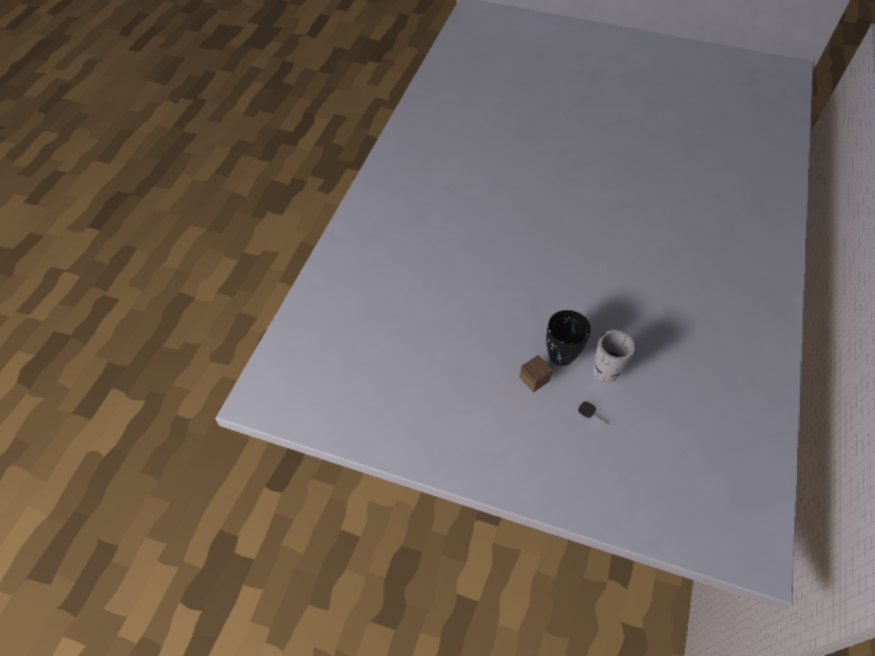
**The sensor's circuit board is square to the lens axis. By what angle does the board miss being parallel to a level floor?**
approx. 35°

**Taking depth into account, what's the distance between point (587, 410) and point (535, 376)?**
approx. 102 mm

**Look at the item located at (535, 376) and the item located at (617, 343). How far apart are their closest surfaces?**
approx. 73 mm

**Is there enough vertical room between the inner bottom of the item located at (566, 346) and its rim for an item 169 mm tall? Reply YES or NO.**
NO

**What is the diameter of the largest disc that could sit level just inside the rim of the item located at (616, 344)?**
approx. 47 mm

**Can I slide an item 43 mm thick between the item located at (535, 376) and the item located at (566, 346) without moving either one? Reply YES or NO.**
NO

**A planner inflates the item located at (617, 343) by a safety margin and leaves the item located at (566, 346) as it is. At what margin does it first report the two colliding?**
approx. 16 mm

